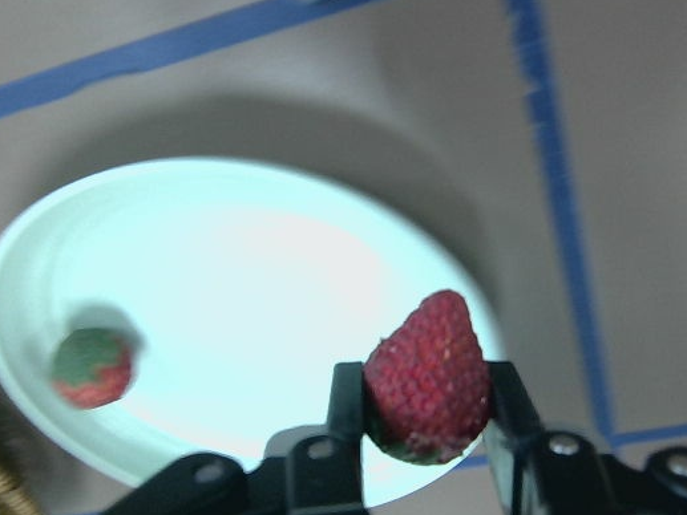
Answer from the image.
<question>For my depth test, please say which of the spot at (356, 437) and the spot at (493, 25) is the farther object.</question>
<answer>the spot at (493, 25)</answer>
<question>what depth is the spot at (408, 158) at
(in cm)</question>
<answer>roughly 20.2 centimetres</answer>
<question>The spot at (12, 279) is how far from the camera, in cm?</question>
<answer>roughly 22.4 centimetres</answer>
